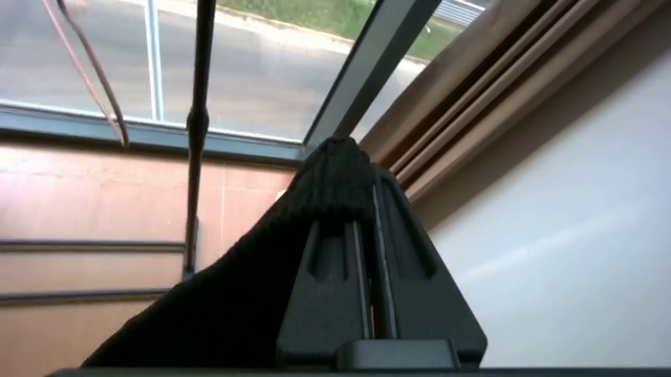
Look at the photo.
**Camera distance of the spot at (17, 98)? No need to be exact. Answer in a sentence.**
From the viewpoint of this photo, the spot at (17, 98) is 114 cm away.

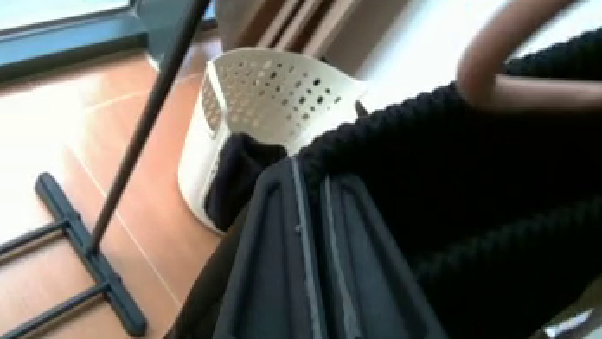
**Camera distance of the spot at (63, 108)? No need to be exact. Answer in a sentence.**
From the viewpoint of this photo, the spot at (63, 108) is 130 cm away.

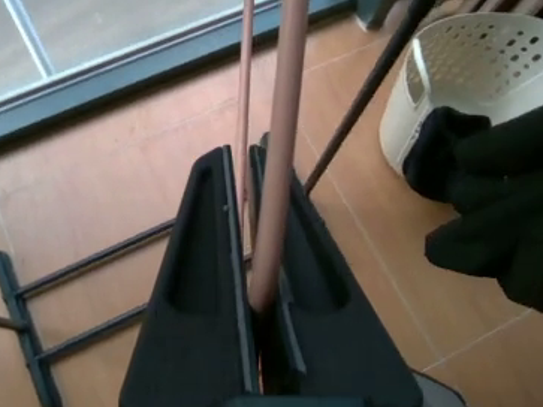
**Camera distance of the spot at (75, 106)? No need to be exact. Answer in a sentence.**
From the viewpoint of this photo, the spot at (75, 106) is 122 cm away.

